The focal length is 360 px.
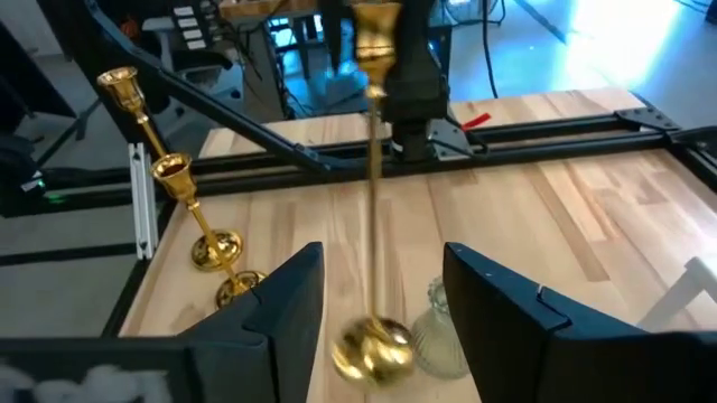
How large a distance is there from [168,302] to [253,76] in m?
1.31

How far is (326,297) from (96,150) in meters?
2.56

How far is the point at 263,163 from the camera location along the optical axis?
1.876 ft

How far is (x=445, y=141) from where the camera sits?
1.766 ft

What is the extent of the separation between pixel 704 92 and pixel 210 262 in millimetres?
2746

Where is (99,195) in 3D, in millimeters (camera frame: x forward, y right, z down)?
(561, -401, -4)

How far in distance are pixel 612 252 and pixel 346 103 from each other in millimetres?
1976

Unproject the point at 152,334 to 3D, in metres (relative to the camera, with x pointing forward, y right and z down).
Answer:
(0.395, -0.223, 0.150)

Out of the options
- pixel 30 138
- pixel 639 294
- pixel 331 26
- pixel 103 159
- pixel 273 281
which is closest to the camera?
pixel 273 281

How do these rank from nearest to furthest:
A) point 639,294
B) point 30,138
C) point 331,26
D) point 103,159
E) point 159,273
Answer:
point 331,26
point 639,294
point 159,273
point 103,159
point 30,138

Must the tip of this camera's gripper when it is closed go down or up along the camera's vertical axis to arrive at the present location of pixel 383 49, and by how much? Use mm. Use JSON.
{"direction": "up", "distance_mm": 91}

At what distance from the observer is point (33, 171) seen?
55.4cm

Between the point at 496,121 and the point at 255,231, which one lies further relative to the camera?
the point at 496,121

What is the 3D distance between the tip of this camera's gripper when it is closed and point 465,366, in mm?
277

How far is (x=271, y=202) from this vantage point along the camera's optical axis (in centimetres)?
53.0

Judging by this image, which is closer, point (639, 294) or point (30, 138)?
point (639, 294)

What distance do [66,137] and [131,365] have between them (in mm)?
3158

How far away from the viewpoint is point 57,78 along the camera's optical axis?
3.16m

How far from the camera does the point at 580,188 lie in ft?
1.58

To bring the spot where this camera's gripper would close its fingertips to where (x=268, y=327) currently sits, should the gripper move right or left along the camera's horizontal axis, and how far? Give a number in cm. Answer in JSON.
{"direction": "left", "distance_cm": 2.5}

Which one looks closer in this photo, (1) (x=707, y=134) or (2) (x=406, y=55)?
(2) (x=406, y=55)

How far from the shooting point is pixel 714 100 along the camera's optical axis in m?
1.96

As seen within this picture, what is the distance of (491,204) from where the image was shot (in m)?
0.48

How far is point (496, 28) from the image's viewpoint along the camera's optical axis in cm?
297.4

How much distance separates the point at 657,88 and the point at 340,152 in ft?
7.98

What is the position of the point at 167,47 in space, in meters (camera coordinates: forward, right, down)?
(1.564, -0.821, -0.652)

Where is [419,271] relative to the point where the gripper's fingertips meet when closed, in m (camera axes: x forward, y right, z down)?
(0.309, 0.062, 0.066)
